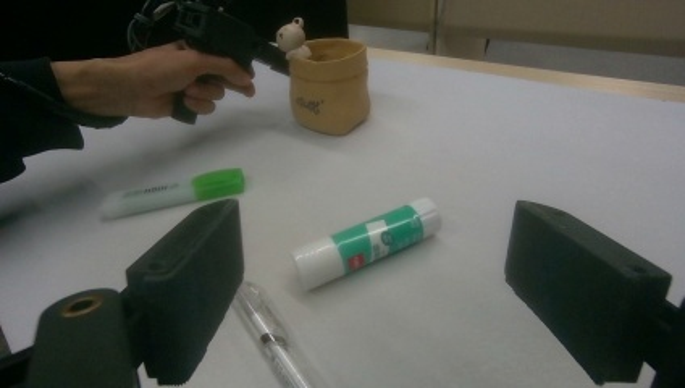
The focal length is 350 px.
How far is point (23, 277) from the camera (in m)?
0.251
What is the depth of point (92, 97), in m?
0.297
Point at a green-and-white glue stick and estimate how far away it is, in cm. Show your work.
Pixel: (367, 241)
Edge pixels: (298, 272), (437, 213)
Size in the image = sqrt((437 - 298)^2 + (272 - 213)^2) = 151 px
True size: about 9.4 cm
Depth = focal length * true size / size in the image = 350 * 9.4 / 151 = 21.8 cm
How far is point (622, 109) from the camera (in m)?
0.340
